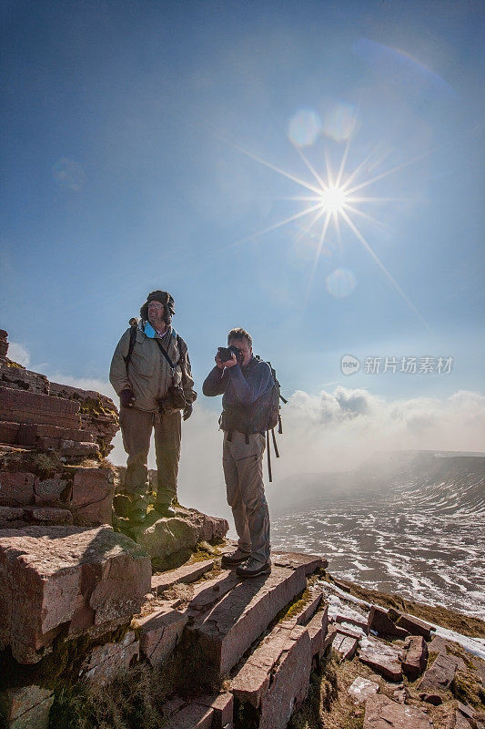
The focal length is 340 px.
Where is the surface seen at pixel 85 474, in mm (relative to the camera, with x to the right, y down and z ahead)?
(-1445, 1012, 3146)

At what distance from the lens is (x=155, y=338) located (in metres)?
4.45

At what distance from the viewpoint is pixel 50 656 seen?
182cm

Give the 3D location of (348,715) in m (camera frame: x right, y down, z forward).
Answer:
(1.03, 3.39, 3.29)

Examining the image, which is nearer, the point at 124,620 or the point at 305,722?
the point at 124,620

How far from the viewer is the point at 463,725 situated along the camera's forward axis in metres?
3.58

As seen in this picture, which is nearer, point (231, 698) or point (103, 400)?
point (231, 698)

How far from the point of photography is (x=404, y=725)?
322 cm

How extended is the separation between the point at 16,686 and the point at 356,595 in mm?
8262

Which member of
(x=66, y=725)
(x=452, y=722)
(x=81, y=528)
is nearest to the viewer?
(x=66, y=725)

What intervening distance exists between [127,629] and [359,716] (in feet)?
8.78

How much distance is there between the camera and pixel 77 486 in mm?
3061

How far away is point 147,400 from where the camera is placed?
4297 mm

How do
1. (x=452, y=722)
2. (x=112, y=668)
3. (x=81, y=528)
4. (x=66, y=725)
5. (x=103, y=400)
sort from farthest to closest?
(x=103, y=400) → (x=452, y=722) → (x=81, y=528) → (x=112, y=668) → (x=66, y=725)

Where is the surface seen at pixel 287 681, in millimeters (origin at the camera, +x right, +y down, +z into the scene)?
(384, 2724, 2936)

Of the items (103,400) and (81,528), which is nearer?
(81,528)

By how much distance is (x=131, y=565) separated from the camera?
223 cm

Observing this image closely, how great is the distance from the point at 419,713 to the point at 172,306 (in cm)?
533

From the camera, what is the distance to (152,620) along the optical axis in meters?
2.65

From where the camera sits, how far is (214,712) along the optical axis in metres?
2.26

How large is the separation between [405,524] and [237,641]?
5317 cm

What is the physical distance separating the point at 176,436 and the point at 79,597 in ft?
8.99

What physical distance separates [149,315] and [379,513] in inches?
2498
